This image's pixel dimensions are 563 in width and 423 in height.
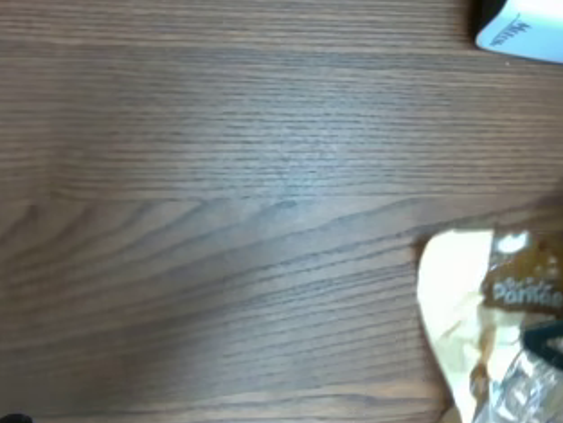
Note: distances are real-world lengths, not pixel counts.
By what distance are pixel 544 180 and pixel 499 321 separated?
0.336 feet

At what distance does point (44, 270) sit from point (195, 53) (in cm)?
15.3

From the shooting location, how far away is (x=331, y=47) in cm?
36.8

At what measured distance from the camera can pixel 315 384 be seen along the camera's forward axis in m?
0.367

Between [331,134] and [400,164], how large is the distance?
49 millimetres

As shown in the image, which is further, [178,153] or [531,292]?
[531,292]

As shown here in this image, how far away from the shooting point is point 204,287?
1.173 ft

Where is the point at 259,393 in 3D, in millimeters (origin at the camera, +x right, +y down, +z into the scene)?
(-13, 113, 362)

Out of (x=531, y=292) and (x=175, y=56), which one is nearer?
(x=175, y=56)

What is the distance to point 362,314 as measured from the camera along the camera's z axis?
1.217 feet

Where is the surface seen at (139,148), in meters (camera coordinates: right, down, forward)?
(-0.081, -0.036, 0.352)

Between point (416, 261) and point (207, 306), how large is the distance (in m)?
0.136

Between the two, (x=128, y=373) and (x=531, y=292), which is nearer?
(x=128, y=373)

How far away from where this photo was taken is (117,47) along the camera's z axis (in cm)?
35.1

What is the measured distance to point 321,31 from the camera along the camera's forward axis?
0.367 m

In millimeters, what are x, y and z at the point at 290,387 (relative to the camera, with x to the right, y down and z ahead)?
(6, 111, 365)

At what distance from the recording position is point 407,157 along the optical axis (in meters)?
0.375

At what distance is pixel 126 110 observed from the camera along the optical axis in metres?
0.352

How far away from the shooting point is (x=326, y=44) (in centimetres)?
36.7

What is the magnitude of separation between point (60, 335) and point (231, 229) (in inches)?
4.53

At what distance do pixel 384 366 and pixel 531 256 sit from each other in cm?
12.6
